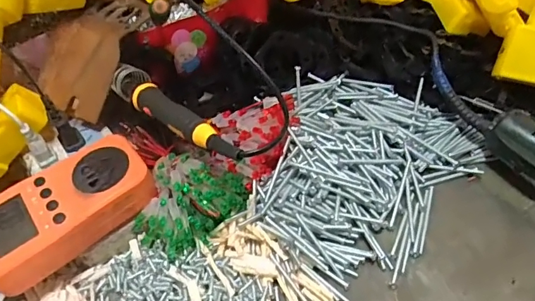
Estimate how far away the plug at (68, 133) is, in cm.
38.3
